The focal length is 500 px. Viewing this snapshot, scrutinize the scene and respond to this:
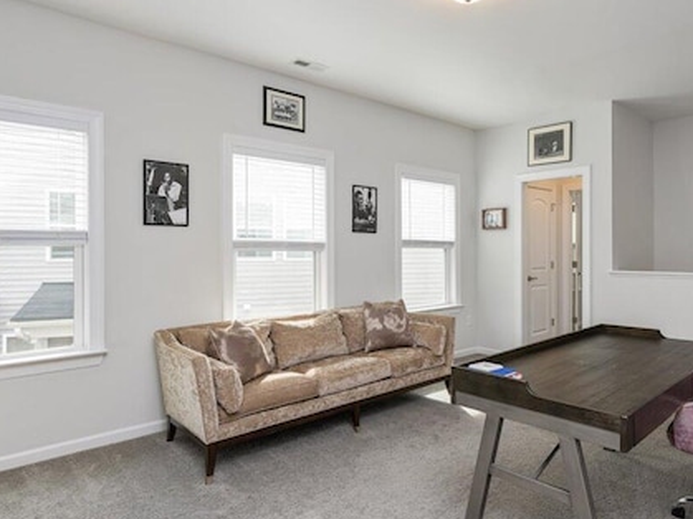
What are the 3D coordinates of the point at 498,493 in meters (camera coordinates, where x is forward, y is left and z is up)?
(2.58, -0.81, -1.23)

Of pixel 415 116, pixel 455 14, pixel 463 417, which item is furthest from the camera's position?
pixel 415 116

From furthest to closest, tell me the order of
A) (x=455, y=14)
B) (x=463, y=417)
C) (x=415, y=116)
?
(x=415, y=116) → (x=463, y=417) → (x=455, y=14)

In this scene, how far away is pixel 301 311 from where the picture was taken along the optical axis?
14.7 ft

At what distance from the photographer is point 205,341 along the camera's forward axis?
3.63m

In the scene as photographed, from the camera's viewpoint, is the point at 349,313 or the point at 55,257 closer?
the point at 55,257

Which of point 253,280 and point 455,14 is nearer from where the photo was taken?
point 455,14

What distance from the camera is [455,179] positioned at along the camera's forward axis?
5.72 meters

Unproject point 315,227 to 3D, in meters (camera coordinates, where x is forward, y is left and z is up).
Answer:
(4.53, 0.26, 0.29)

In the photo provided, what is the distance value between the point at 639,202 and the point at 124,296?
4964 mm

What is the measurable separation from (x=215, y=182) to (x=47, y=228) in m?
1.12

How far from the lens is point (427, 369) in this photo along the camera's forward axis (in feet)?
13.5

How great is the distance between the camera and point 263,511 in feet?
8.50

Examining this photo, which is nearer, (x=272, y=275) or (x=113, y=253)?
(x=113, y=253)

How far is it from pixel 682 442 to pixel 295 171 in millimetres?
3430

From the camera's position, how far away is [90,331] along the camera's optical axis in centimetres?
347

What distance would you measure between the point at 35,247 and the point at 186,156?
3.65 ft

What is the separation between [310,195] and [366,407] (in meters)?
1.88

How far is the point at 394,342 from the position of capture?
427 centimetres

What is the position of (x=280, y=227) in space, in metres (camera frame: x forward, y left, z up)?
(4.33, 0.54, 0.28)

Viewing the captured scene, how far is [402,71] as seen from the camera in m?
4.07

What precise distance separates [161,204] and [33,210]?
729 mm

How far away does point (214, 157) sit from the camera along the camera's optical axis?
3.94 meters
